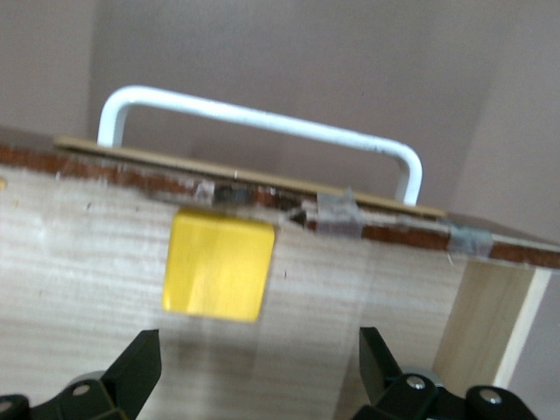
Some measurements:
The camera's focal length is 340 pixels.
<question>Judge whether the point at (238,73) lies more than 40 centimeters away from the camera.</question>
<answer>no</answer>
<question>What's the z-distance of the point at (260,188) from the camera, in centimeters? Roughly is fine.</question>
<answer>Depth: 15 centimeters.</answer>
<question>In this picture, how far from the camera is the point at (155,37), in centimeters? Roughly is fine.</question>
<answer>I'd estimate 28 centimeters.</answer>
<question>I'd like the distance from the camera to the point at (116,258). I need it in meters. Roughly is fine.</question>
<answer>Somewhere near 0.21 meters.</answer>
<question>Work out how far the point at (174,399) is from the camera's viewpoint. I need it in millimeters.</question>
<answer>233 millimeters from the camera.</answer>
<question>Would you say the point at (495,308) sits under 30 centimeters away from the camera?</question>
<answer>yes</answer>
